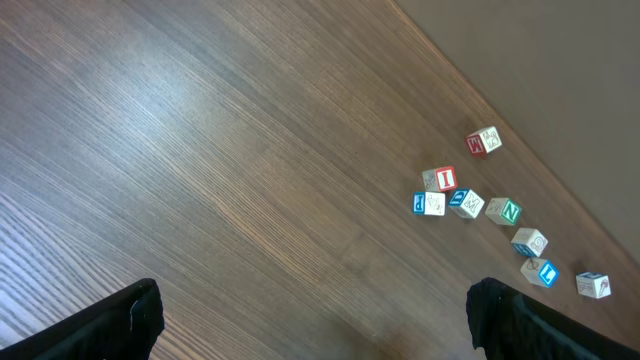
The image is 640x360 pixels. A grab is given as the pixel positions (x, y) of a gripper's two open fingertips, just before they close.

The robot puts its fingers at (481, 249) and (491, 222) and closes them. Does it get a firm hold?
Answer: No

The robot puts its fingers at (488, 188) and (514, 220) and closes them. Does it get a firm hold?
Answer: Yes

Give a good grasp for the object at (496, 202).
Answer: [[496, 192], [497, 230]]

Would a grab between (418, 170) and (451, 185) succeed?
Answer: Yes

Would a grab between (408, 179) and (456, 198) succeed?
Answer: No

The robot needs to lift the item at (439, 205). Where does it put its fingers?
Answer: [[420, 163], [434, 222]]

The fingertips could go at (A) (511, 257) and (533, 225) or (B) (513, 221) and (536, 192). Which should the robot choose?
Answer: A

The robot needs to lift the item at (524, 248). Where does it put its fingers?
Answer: [[510, 260], [535, 222]]

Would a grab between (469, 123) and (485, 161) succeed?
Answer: Yes

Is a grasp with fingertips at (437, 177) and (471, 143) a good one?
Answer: No

